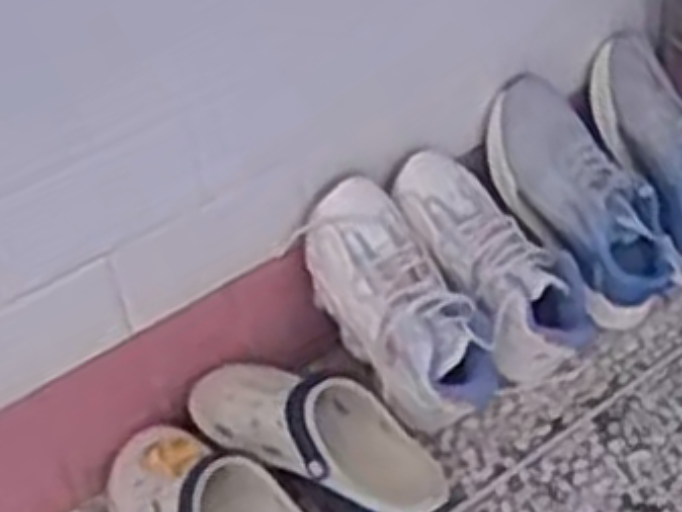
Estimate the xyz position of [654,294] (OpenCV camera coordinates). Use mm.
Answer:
(430, 54, 1981)

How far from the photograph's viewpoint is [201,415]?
5.859 feet

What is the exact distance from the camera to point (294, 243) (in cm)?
186.6

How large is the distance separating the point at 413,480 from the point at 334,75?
1.665ft

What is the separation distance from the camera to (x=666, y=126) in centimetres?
210.7

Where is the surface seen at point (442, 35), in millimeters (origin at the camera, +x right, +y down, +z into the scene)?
(136, -297, 1974)

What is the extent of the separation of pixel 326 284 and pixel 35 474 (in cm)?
40.2

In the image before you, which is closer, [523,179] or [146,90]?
[146,90]

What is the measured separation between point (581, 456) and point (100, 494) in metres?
0.581

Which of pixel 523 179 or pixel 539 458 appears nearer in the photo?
pixel 539 458

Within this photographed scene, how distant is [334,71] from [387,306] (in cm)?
30.4

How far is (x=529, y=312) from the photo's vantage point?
1.793 m

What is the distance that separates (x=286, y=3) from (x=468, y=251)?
379 millimetres

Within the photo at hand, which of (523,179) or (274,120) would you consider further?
(523,179)

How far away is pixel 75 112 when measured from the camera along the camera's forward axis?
166.5 centimetres

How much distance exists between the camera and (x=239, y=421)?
5.836 ft

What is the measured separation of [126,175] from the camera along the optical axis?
67.55 inches

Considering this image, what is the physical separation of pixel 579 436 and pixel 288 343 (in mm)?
390

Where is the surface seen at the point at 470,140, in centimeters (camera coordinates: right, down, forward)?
(18.3, -16.3, 207.0)

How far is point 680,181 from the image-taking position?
6.690ft

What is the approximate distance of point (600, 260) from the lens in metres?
1.968
